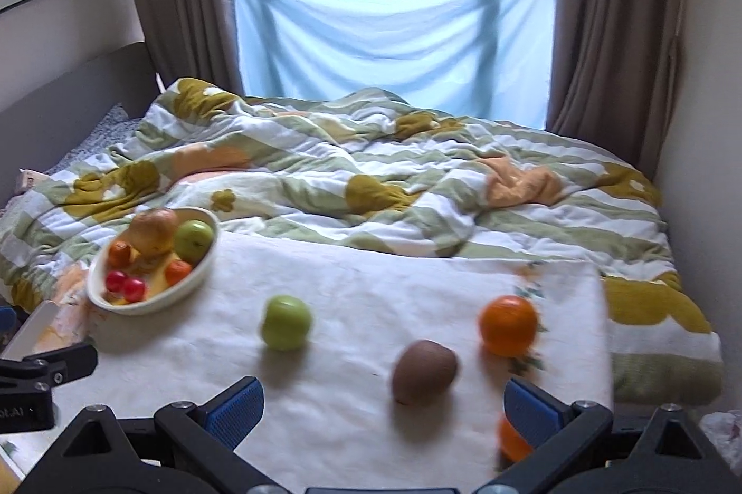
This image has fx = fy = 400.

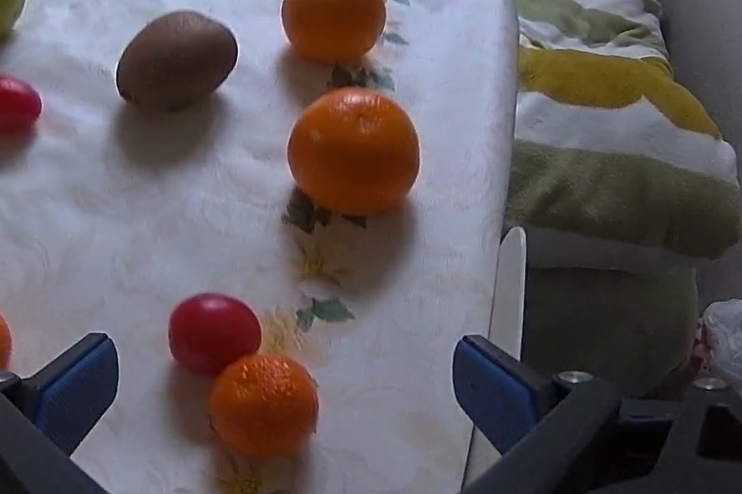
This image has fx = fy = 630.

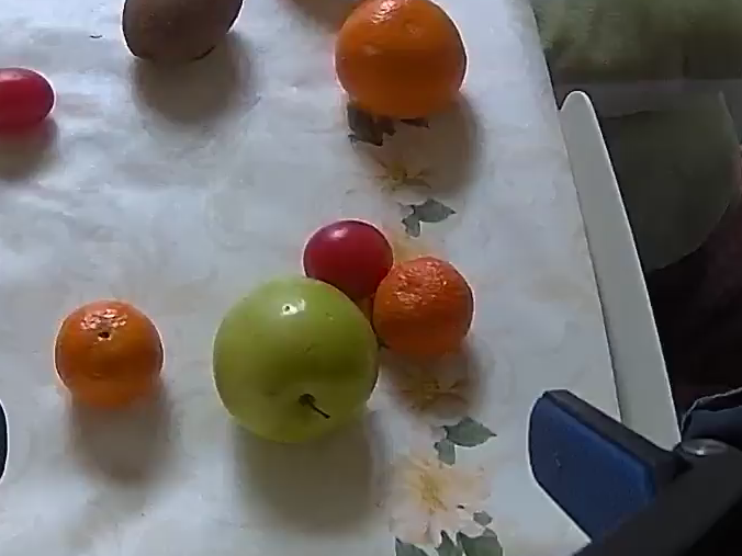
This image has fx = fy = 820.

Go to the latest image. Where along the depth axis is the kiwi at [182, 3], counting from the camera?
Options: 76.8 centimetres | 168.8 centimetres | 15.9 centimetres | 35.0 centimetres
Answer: 35.0 centimetres
